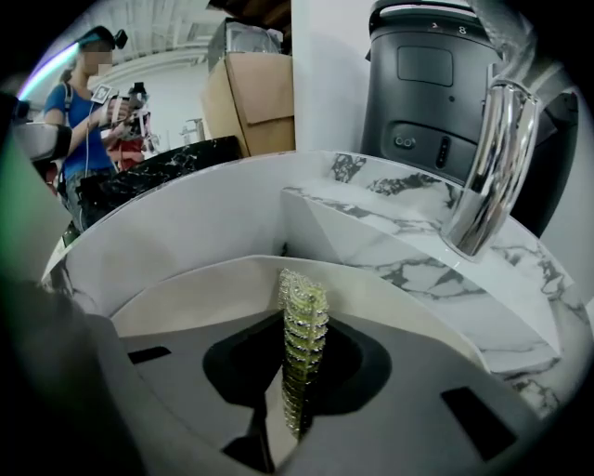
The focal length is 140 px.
> Estimate the true distance between the spot at (323, 174) and the spot at (399, 202). Reply in plain English.
The 3D distance between the spot at (323, 174) and the spot at (399, 202) comes to 0.118 metres.
> Looking at this photo, is the bristly strip seen at (303, 344) or the spot at (258, 111) farther from where the picture was taken? Reply in plain English.
Out of the bristly strip seen at (303, 344) and the spot at (258, 111), the one further from the camera is the spot at (258, 111).
> How far does the camera sit from the spot at (357, 239)? Reply in plain English.
The estimated depth of the spot at (357, 239) from the camera is 0.125 metres.
